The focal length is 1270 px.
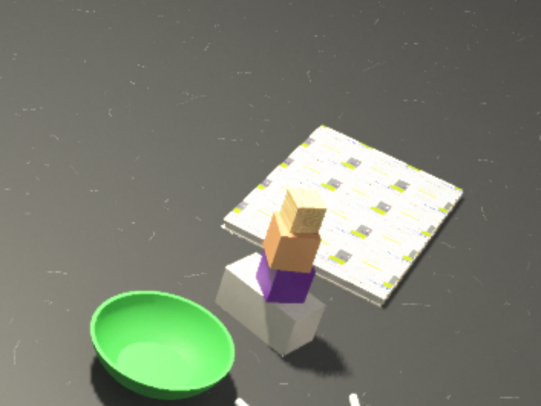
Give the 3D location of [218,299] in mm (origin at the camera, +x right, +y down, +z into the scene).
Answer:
(-43, 80, 1048)

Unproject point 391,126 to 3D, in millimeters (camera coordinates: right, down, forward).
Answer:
(129, -82, 1387)

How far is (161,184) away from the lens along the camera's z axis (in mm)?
1175

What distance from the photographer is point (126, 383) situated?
906 mm

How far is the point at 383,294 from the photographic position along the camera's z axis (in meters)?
1.11

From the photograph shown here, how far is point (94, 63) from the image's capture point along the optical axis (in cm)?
133.0

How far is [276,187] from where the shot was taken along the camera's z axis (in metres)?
1.21

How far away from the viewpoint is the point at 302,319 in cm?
100.6

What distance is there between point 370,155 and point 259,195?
0.541 feet

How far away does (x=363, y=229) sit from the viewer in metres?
1.19

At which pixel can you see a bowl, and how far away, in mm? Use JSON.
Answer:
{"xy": [161, 343], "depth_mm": 983}

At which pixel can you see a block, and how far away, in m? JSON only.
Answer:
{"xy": [290, 247], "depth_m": 0.979}

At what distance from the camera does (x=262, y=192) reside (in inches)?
46.96
